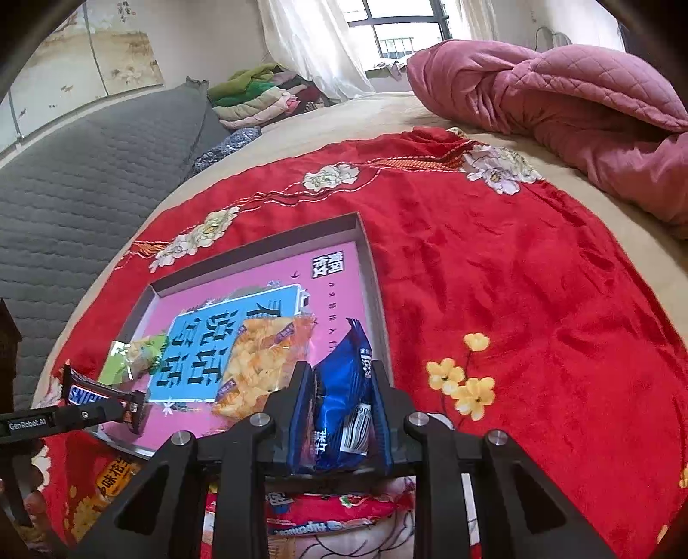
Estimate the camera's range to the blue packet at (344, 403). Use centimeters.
It's roughly 10.4 centimeters from the lens.
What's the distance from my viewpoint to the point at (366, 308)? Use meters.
Maybe 0.197 meters.
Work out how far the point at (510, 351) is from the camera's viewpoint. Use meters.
It's roughly 0.144 meters from the lens.
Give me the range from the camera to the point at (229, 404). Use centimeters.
Estimated at 13.7 centimeters.
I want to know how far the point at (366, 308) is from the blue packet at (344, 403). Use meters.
Close to 0.102 meters.
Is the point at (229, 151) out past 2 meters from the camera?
No
